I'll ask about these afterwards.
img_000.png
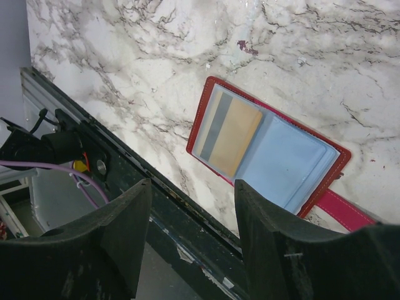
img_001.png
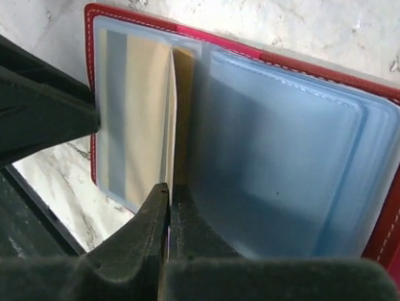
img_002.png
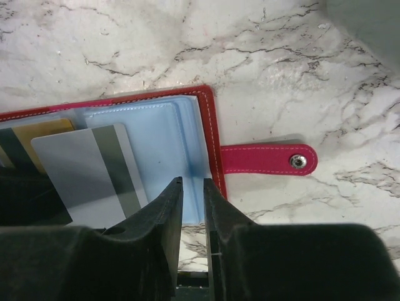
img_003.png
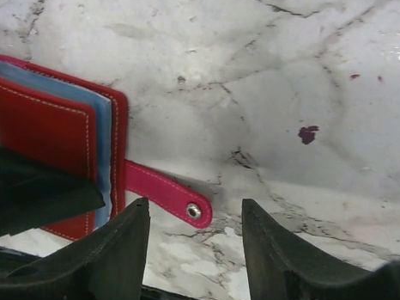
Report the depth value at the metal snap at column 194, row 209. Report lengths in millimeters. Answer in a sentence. Seen from the camera, the metal snap at column 194, row 209 lies at a depth of 182 mm.
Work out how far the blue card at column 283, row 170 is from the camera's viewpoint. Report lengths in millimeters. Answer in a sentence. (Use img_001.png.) The camera is separated from the blue card at column 283, row 170 by 129 mm.
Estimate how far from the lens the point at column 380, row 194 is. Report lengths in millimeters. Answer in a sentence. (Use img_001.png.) From where the picture was taken, the point at column 380, row 194 is about 111 mm away.
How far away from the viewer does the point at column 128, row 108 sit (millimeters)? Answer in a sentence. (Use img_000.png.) The z-distance from the camera to the point at column 128, row 108 is 381 mm.
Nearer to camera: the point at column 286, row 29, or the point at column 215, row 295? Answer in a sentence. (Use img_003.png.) Out of the point at column 286, row 29 and the point at column 215, row 295, closest to the camera is the point at column 286, row 29.
